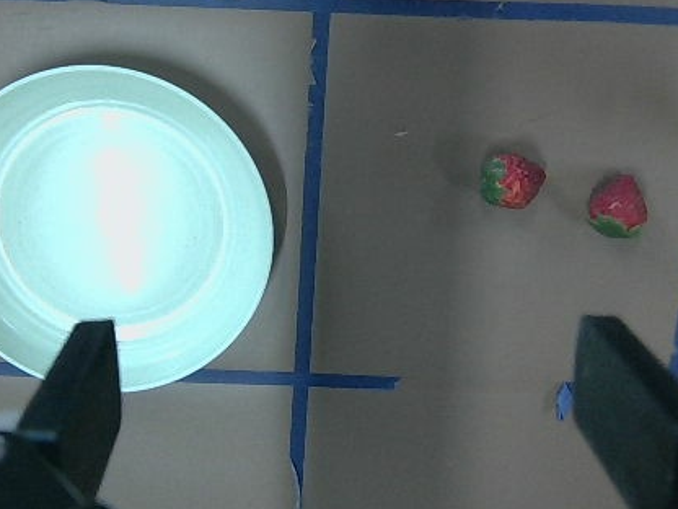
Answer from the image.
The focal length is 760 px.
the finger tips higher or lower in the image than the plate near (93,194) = Lower
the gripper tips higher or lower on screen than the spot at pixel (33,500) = Higher
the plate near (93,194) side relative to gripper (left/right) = Left
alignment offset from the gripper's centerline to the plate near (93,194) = Left: 5.3 inches; down: 1.8 inches
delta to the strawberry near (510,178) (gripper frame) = Right: 4.2 inches; down: 1.2 inches; forward: 10.6 inches
